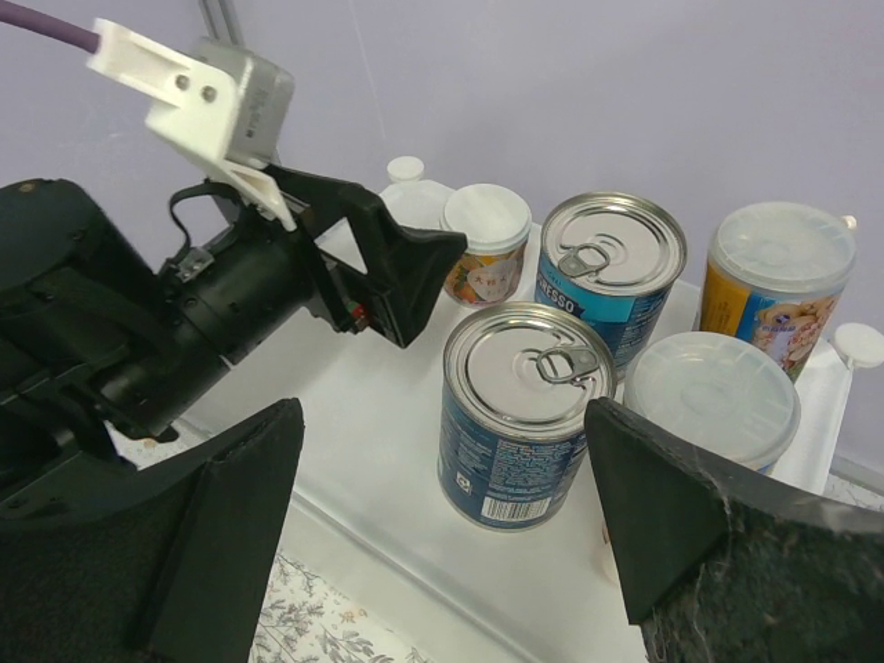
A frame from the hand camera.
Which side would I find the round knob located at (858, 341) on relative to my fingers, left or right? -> Right
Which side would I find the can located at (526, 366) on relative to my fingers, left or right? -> Right
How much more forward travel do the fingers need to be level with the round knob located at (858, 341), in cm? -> 16.1 centimetres
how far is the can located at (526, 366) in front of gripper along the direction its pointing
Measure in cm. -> 8.3 centimetres
